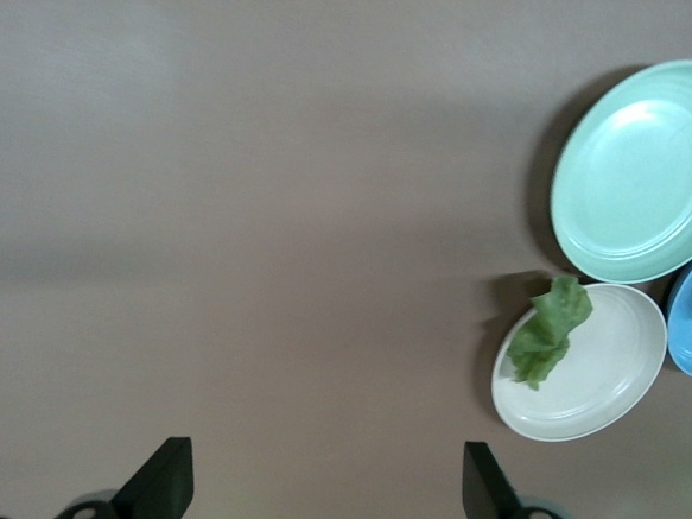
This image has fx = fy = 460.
Query: If the gripper's lateral error is its position minus the green lettuce's, with rightward positive in the camera view, is that error negative or positive?
Result: Negative.
Query: Which side of centre would the green lettuce appear on in a copy of this photo wrongly mirrored left-to-right twice, left or right?
Result: Right.
Query: Which half of the photo should I crop off to remove the mint-green plate located at <642, 190>, right or left?
Result: Right.
